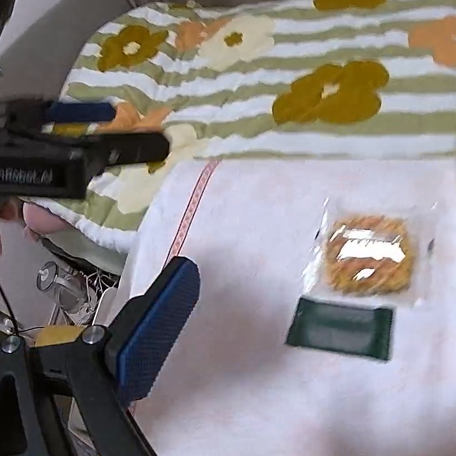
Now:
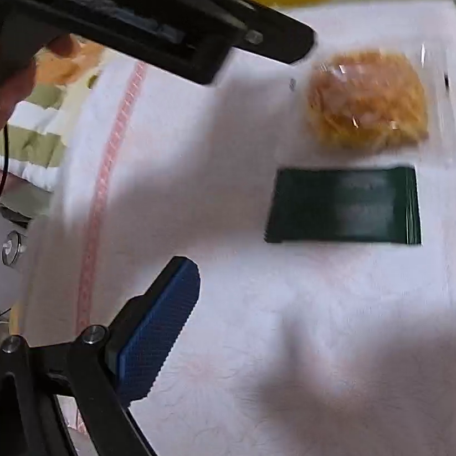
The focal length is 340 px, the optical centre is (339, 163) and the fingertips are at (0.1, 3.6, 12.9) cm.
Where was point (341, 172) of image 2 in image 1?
[341, 306]
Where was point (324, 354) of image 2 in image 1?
[313, 422]
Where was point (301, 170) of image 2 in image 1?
[314, 301]
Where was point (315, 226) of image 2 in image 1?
[318, 339]
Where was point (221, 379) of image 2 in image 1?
[237, 426]
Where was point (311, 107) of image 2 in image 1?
[326, 258]
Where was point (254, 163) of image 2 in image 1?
[283, 289]
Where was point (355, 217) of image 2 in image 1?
[346, 337]
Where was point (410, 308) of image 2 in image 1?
[374, 402]
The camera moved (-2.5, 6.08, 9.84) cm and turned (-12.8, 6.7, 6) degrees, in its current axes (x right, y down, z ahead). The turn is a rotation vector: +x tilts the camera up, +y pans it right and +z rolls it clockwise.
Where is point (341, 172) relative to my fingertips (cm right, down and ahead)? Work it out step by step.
In image 1: (341, 306)
Lens distortion: too large to triangulate
Estimated depth ≈ 23.0 cm
Right of the camera = (x - centre x) · depth / focal length = (341 - 339) · 23.0 / 340 = 0.1 cm
Down from the camera = (y - centre y) · depth / focal length = (172 - 163) · 23.0 / 340 = 0.6 cm
From the fingertips = (right, down, depth) - fingertips = (0.1, 0.6, 23.0) - (0.1, 3.6, 12.9) = (0.0, -3.0, 10.1) cm
If I closed now, would that point be between the fingertips? no
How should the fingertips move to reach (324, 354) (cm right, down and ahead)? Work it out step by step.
In image 1: (313, 422)
Lens distortion: too large to triangulate
Estimated depth ≈ 17.9 cm
Right of the camera ≈ -0.9 cm
Down from the camera ≈ 11.3 cm
From the fingertips = (right, down, depth) - fingertips = (-0.9, 11.3, 17.9) - (0.1, 3.6, 12.9) = (-1.0, 7.7, 5.0) cm
If I closed now, would that point be between the fingertips? no
